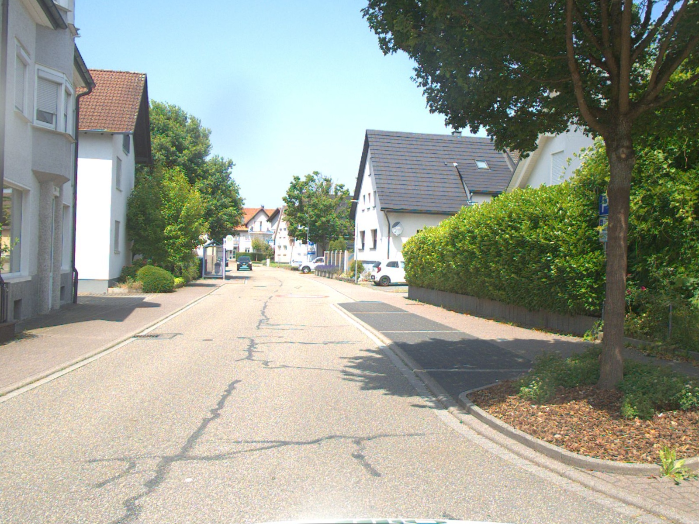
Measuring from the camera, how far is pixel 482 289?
19.8 meters

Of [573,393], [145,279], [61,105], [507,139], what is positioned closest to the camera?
[573,393]

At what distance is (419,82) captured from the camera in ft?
29.0

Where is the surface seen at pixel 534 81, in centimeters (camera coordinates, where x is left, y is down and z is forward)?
(-188, -175, 717)

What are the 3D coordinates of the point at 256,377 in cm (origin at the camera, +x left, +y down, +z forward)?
(125, 148, 953)

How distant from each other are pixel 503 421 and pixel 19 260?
509 inches

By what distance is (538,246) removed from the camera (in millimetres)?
15429

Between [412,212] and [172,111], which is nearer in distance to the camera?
[412,212]

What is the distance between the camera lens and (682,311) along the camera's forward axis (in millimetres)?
11536

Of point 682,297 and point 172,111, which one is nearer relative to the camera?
point 682,297

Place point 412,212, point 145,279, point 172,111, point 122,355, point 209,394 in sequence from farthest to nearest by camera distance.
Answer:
point 172,111
point 412,212
point 145,279
point 122,355
point 209,394

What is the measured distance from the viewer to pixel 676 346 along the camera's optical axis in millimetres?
11516

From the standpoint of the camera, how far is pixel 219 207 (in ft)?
163

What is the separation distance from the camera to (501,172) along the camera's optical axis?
154 feet

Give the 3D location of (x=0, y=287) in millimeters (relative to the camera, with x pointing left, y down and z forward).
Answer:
(6228, 440, 12610)

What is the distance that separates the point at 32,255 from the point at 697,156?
1406cm

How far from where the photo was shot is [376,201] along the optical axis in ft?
153

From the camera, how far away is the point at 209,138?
5224 centimetres

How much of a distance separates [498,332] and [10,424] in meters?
10.7

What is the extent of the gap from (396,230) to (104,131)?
19426 mm

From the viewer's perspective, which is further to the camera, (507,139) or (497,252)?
(497,252)

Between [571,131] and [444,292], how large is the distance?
16942mm

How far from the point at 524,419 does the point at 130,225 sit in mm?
31711
